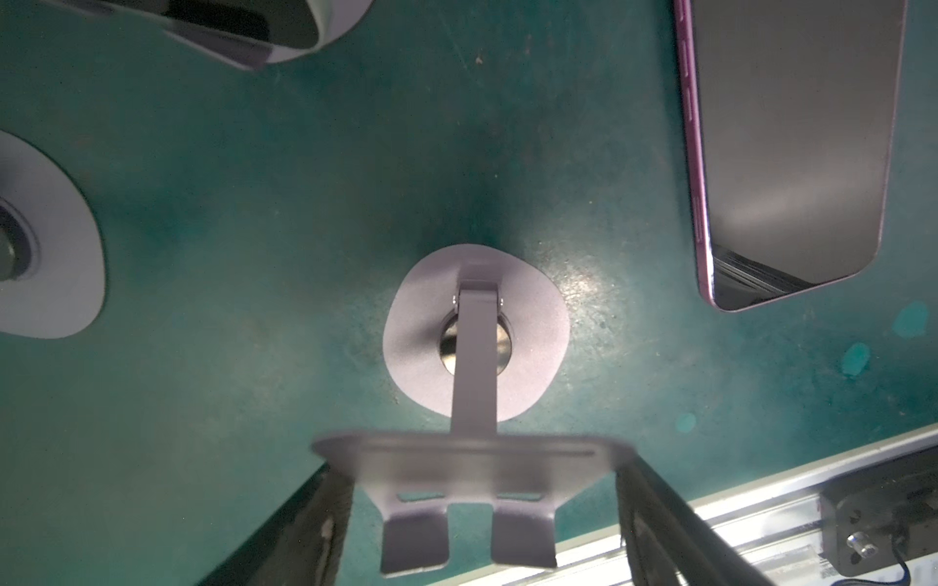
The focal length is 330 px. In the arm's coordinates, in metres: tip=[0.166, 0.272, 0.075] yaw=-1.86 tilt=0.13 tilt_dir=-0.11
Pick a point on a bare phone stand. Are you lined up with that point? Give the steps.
Bare phone stand: at (474, 365)
Spot straight below the gripper: (482, 470)
Error right in the picture ≈ -0.003 m
Error up in the picture ≈ 0.015 m
Picture right, in the arm's axes = (cos(yaw), sin(yaw)) = (cos(-1.86), sin(-1.86)) = (-0.285, -0.958)
Picture up, in the arm's axes = (-sin(yaw), cos(yaw)) = (0.958, -0.285)
Move = error right × picture right + error up × picture up = -0.003 × (-0.285, -0.958) + 0.015 × (0.958, -0.285) = (0.015, -0.001) m
Goal = tip + move = (0.166, 0.272) + (0.015, -0.001) = (0.181, 0.271) m
Distance to move = √(0.015² + (-0.001)²) = 0.015 m
Lined up (within 0.02 m)? 0.015 < 0.02, so yes
